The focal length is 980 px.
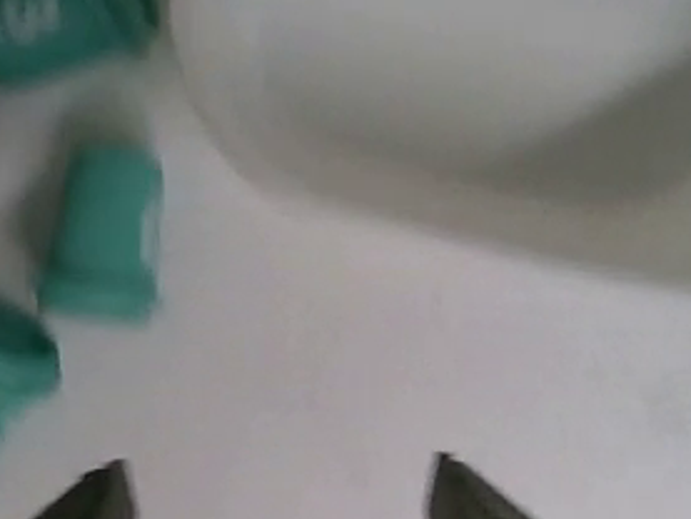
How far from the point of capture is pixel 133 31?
0.23 metres

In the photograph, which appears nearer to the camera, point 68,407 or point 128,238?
point 128,238

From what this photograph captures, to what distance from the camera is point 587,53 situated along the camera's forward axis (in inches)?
10.44

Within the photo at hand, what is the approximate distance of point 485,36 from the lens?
26.3 cm

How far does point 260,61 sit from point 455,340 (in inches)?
3.59

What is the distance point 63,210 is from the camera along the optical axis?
239mm

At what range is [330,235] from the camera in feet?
0.87

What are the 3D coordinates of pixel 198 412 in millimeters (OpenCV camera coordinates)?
(-41, 43, 269)

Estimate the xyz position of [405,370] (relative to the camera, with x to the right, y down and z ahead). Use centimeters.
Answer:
(1.6, 3.1, 27.1)

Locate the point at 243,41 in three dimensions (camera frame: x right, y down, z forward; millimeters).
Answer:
(-27, -57, 258)

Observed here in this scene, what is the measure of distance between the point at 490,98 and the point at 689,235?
0.06 metres

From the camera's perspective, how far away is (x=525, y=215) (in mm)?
268

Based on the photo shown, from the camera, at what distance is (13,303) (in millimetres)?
262

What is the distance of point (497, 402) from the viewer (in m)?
0.27

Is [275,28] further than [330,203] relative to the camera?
Yes

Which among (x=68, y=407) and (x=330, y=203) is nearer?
(x=330, y=203)

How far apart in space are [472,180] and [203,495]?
0.375ft

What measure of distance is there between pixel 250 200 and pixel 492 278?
0.223 ft

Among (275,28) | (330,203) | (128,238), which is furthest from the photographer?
(275,28)

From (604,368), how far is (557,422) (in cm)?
2.0

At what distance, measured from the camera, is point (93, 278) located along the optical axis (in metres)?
0.23

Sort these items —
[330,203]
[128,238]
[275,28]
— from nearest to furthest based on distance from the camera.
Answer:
[330,203], [128,238], [275,28]

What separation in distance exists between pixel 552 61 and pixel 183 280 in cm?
11.2
